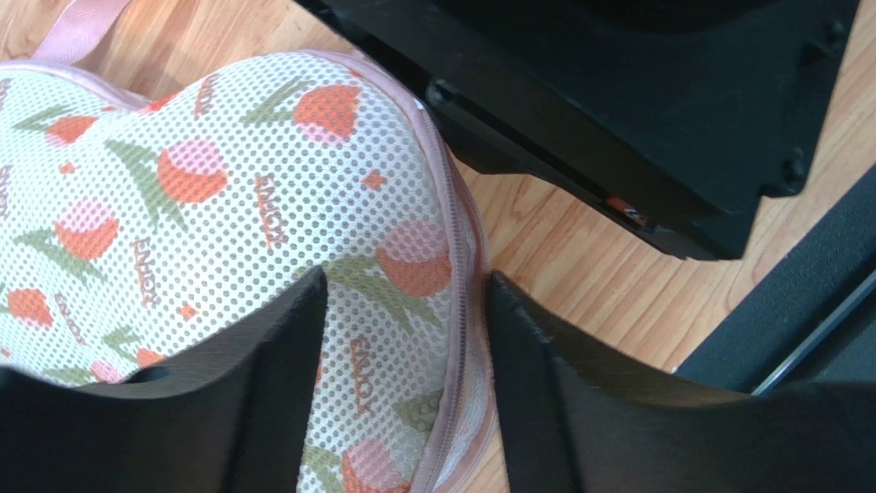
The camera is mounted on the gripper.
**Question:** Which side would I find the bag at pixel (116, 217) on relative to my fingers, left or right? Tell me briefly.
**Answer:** Left for the bag at pixel (116, 217).

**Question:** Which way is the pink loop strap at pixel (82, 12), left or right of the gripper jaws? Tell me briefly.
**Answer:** For the pink loop strap at pixel (82, 12), it's left.

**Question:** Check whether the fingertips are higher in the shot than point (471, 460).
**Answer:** Yes.

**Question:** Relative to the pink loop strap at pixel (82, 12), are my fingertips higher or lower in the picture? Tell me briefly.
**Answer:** The fingertips are lower in the picture.

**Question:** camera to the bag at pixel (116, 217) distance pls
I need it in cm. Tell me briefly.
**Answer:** It's about 17.1 centimetres away.

